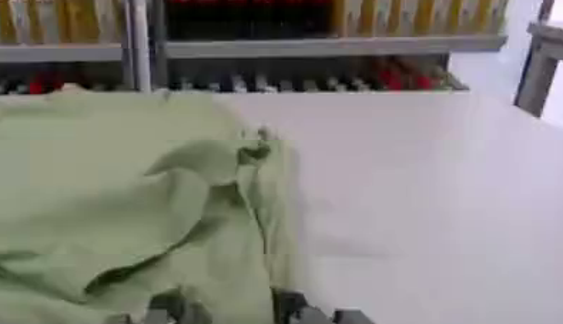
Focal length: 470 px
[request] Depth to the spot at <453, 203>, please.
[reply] 34.3 cm
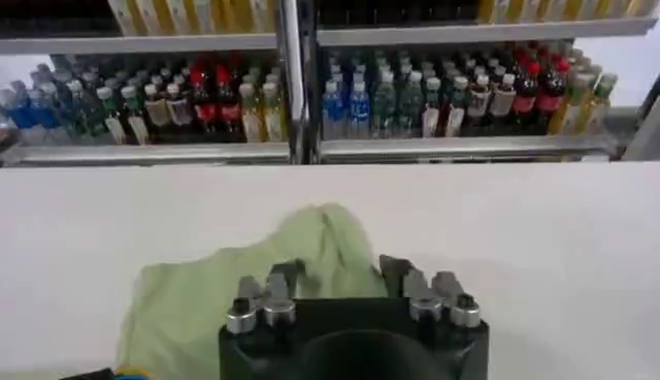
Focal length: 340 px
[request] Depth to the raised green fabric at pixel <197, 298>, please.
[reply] 21.9 cm
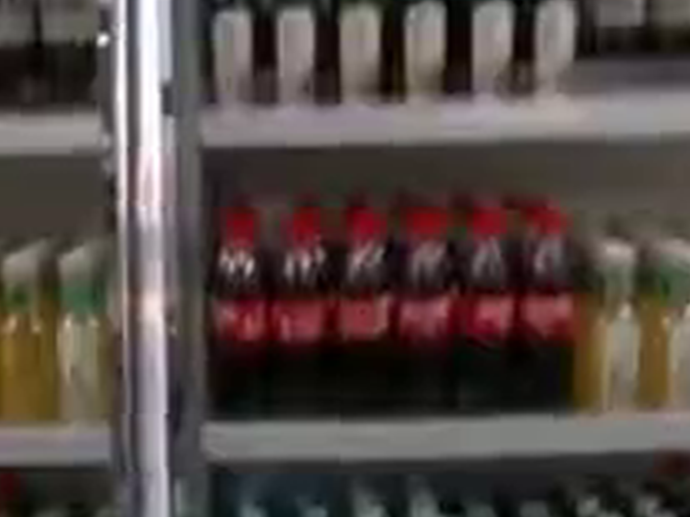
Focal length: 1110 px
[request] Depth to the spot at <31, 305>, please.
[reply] 128.8 cm
